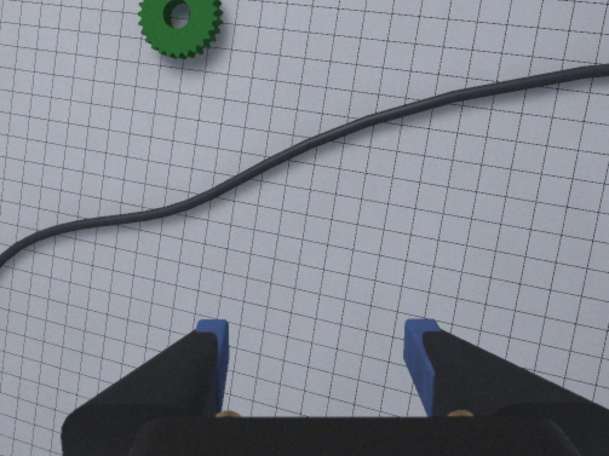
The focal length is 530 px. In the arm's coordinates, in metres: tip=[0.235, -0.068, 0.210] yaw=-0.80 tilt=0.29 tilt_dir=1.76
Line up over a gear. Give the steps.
Gear: at (164, 6)
Going straight down, the gripper lands at: (359, 240)
Gap right in the picture ≈ -0.094 m
Gap up in the picture ≈ 0.112 m
Picture right, in the arm's axes = (cos(yaw), sin(yaw)) = (cos(-0.80), sin(-0.80)) = (0.697, -0.717)
Picture up, in the arm's axes = (-sin(yaw), cos(yaw)) = (0.717, 0.697)
Move = gap right × picture right + gap up × picture up = -0.094 × (0.697, -0.717) + 0.112 × (0.717, 0.697) = (0.015, 0.145) m
Goal = tip + move = (0.235, -0.068) + (0.015, 0.145) = (0.250, 0.077) m
Length of the move = √(0.015² + 0.145²) = 0.146 m
Already lined up (within 0.02 m)? 0.146 ≥ 0.02, so no
